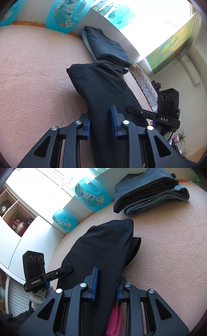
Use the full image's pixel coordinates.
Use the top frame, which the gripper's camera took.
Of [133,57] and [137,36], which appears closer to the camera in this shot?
[137,36]

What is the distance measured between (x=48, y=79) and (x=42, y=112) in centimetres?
7.4

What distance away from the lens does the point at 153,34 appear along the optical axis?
2.158ft

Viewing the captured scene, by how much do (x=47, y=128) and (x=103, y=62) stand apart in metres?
0.295

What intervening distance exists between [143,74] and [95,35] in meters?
0.990

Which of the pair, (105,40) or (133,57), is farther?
(133,57)

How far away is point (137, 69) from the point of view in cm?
117.2

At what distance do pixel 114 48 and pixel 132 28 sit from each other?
39.8cm

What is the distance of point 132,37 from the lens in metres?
0.672

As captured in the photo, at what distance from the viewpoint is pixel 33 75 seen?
0.119 meters

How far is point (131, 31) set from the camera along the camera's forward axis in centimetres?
61.8

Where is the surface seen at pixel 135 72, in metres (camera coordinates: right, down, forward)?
(0.499, -0.175, 1.204)

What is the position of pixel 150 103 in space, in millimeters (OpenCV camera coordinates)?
(680, 281, 993)

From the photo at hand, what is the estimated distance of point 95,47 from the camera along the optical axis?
1.028 feet

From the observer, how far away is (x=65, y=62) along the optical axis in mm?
214

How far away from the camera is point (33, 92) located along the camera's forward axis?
0.105 m

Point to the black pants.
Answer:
[103,88]

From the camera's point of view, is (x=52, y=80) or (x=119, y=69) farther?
(x=119, y=69)
